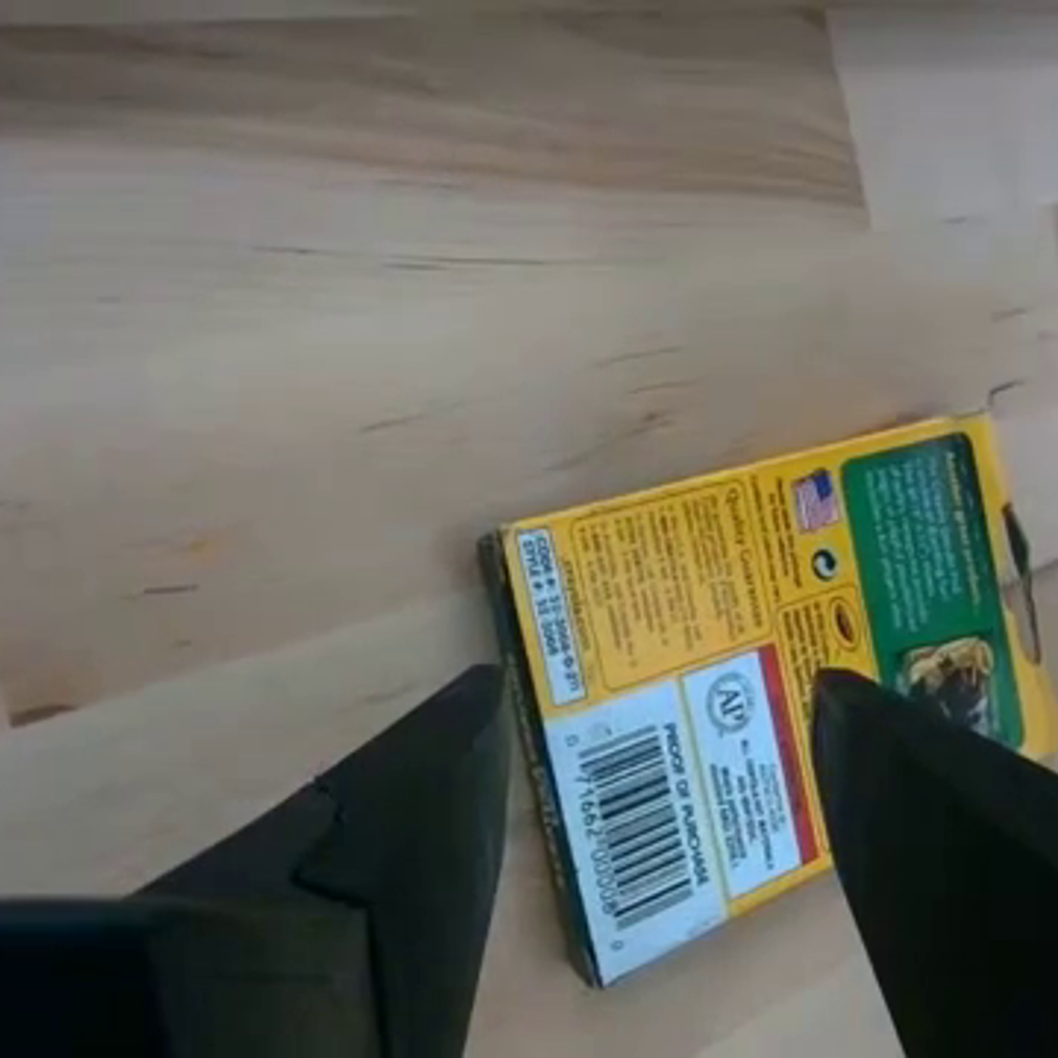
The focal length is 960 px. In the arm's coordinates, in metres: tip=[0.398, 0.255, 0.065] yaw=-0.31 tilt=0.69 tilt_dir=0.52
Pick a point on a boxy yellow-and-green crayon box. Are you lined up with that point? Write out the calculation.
Boxy yellow-and-green crayon box: pixel (780, 568)
Where the gripper would land if lowered vertically: (533, 697)
Gap right in the picture ≈ 0.044 m
Gap up in the picture ≈ 0.021 m
Picture right, in the arm's axes = (cos(yaw), sin(yaw)) = (cos(-0.31), sin(-0.31)) = (0.952, -0.305)
Picture up, in the arm's axes = (-sin(yaw), cos(yaw)) = (0.305, 0.952)
Move = gap right * picture right + gap up * picture up = 0.044 * (0.952, -0.305) + 0.021 * (0.305, 0.952) = (0.048, 0.007) m
Goal = tip + move = (0.398, 0.255) + (0.048, 0.007) = (0.446, 0.262) m
Distance to move = sqrt(0.048^2 + 0.007^2) = 0.049 m
Lined up (within 0.02 m)? 0.049 >= 0.02, so no
